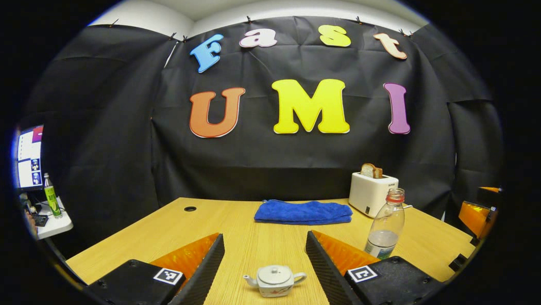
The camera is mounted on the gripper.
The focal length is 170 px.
Find the distance between the boxy white toaster at (372, 192) and the camera. In mm, please. Answer: 460 mm
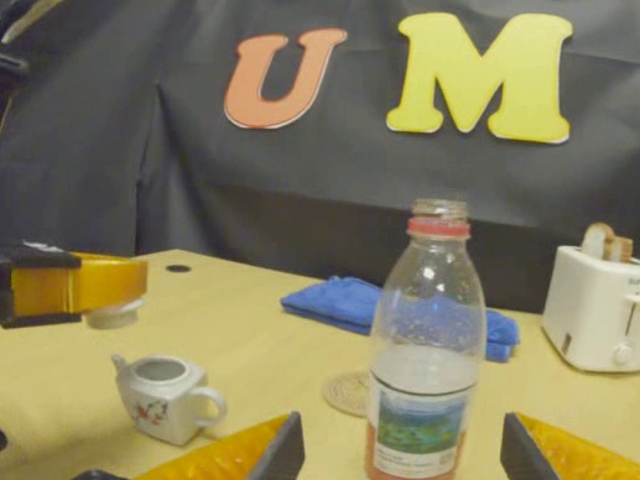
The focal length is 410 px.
Find the distance between the white toaster at (605, 309) and the camera. In mm, please. Answer: 391 mm
